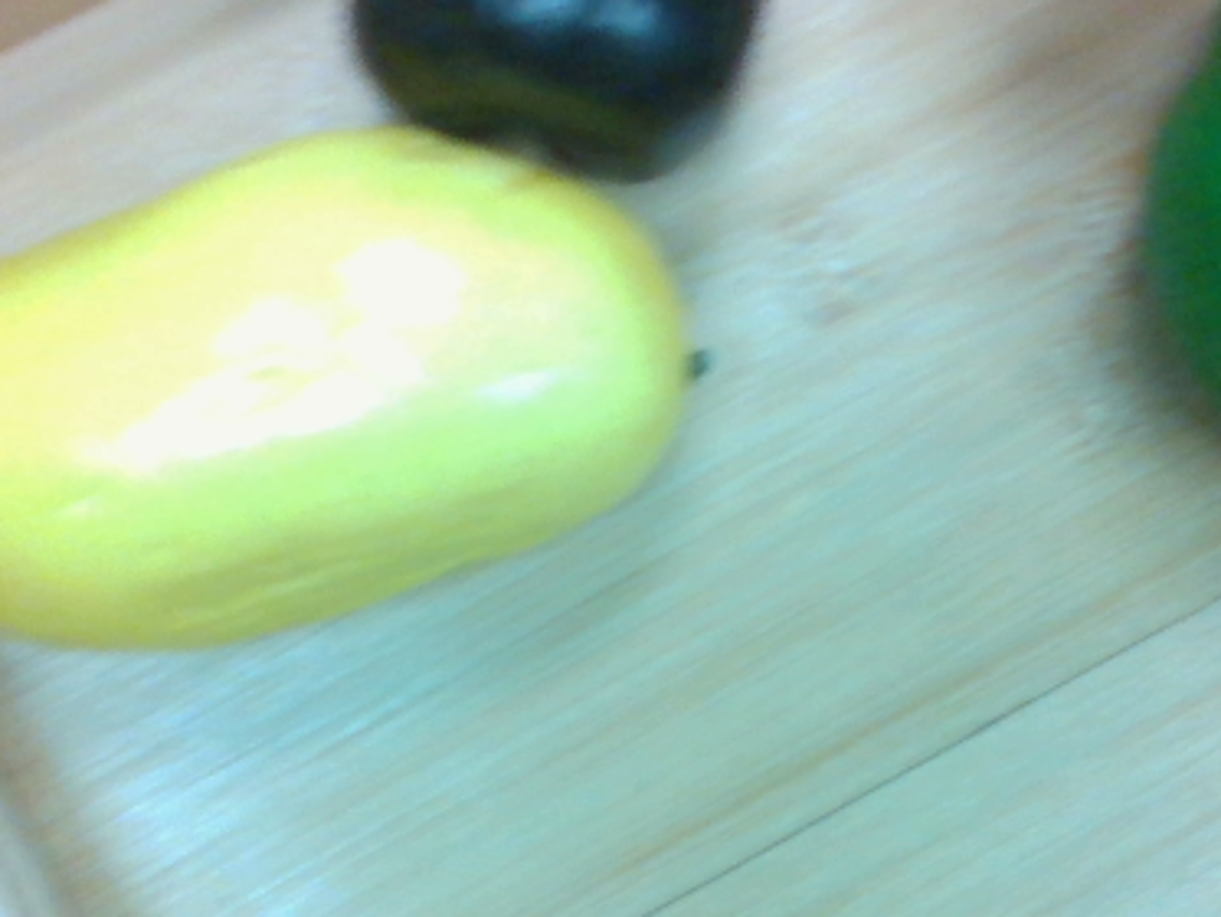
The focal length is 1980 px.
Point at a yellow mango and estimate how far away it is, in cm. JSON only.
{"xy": [247, 384], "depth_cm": 24.5}
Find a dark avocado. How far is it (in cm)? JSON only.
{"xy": [561, 21], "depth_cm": 24.9}
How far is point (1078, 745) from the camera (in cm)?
30.3
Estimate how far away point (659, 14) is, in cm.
25.2
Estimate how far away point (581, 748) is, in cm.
29.8
